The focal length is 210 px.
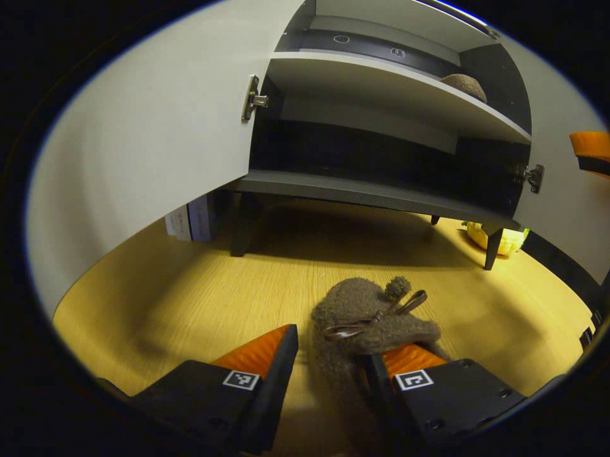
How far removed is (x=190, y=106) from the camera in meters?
0.090

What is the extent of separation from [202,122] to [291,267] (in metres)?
0.222

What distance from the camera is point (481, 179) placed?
0.324m

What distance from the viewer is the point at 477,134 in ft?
0.993

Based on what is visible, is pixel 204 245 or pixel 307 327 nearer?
pixel 307 327

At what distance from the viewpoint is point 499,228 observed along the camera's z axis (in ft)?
0.803

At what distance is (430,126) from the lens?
1.298 ft

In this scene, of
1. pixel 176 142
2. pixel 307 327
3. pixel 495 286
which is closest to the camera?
pixel 176 142

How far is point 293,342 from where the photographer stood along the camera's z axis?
0.122 m

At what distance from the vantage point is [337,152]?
455 mm

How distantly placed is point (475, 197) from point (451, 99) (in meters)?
0.279

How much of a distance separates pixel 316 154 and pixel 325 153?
0.076 feet

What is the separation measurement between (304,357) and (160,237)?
32.9cm

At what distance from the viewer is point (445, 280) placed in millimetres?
252

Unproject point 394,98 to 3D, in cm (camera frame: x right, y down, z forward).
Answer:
(15.7, -28.0, 27.7)

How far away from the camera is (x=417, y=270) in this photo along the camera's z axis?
278 mm

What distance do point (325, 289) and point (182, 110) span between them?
24.1 cm

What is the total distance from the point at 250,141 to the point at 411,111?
1.184 ft

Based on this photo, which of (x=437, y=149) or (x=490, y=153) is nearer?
(x=490, y=153)

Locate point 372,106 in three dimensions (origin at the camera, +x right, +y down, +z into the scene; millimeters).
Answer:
(146, -327, 375)

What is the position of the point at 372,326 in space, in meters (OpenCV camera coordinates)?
(0.041, 0.071, 0.110)

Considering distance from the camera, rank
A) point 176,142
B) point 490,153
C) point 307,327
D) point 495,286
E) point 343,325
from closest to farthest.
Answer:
point 176,142 < point 343,325 < point 307,327 < point 495,286 < point 490,153

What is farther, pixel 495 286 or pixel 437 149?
pixel 437 149
